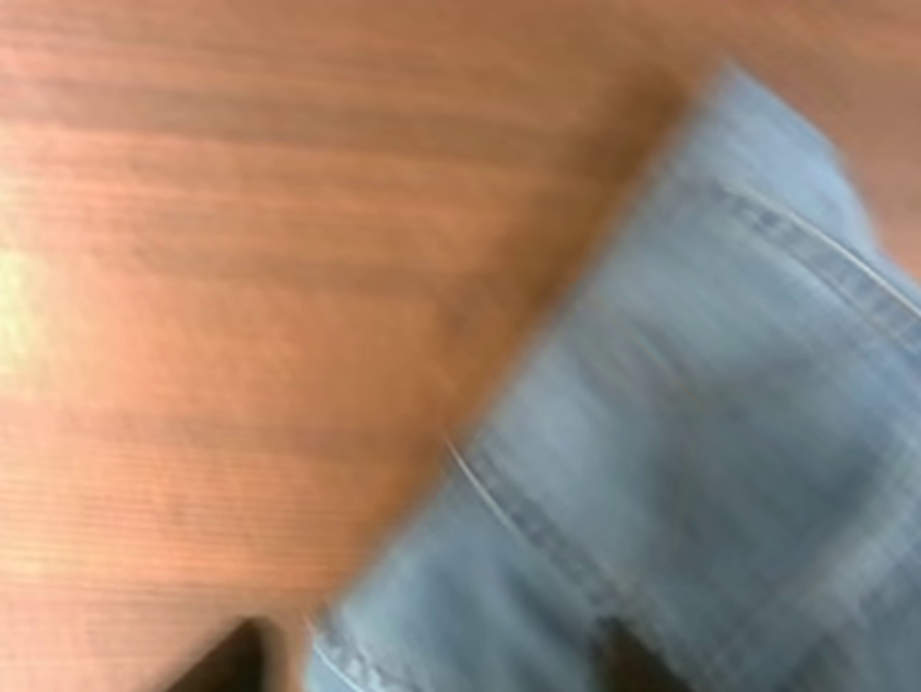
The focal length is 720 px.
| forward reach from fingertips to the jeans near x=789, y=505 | 5 in |
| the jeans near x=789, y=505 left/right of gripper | right |
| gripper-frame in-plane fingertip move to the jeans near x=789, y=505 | right: 5 in, down: 3 in |
